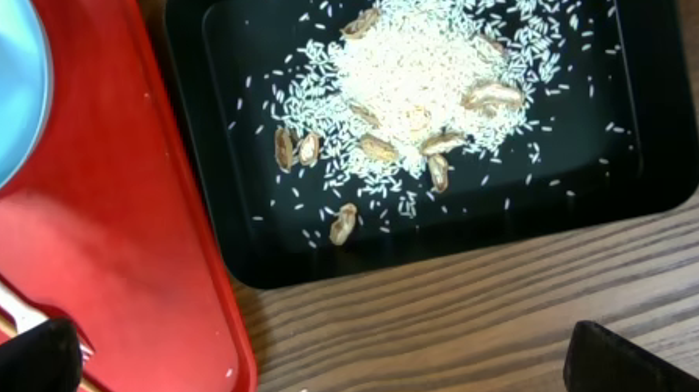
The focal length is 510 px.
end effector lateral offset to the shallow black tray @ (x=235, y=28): Left by 5.6 cm.
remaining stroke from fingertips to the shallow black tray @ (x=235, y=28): 25.0 cm.
